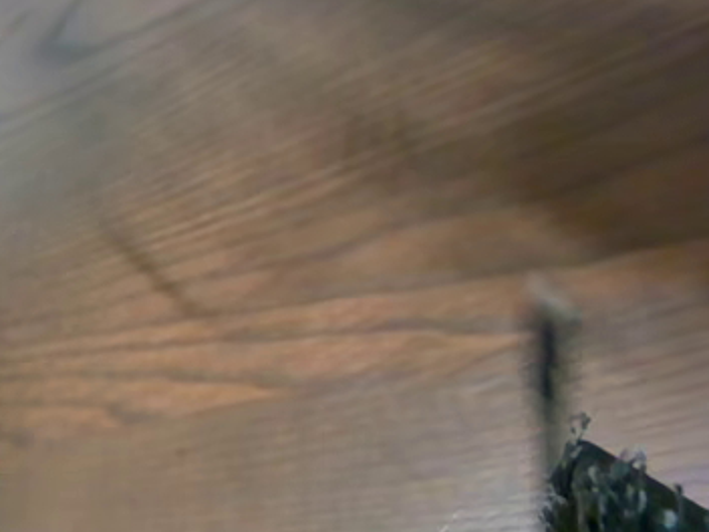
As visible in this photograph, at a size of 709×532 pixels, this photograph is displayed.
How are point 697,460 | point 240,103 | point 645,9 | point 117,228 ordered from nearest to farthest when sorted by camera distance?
point 697,460, point 645,9, point 240,103, point 117,228

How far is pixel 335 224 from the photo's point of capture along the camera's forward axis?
0.898ft

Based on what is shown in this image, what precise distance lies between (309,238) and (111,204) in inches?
5.11

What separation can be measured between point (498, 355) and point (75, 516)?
225mm

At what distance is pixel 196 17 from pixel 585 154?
21.1 centimetres

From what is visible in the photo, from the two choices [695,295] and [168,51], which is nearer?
[695,295]

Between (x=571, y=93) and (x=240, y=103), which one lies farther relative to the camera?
(x=240, y=103)

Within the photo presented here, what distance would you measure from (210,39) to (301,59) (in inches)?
2.42

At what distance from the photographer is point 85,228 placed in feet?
1.137

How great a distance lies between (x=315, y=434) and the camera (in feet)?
0.851

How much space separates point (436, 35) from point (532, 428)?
0.504 ft

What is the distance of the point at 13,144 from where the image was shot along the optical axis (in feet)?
1.301

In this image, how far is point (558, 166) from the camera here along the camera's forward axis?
0.777 feet

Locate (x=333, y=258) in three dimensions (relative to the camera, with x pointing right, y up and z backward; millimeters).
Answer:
(-10, 3, -271)

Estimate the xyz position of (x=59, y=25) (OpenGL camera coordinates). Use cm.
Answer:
(-18.9, 15.5, -39.5)

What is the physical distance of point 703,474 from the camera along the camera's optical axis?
0.202 metres

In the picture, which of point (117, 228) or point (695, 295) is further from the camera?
point (117, 228)

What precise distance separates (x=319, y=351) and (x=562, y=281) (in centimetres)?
9.5

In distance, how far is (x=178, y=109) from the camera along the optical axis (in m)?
0.330

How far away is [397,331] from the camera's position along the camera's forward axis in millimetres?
252

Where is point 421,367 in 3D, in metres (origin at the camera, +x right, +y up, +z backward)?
(0.024, -0.037, -0.246)

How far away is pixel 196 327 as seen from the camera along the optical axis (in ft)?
0.976

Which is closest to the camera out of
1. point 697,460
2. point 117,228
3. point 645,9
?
point 697,460
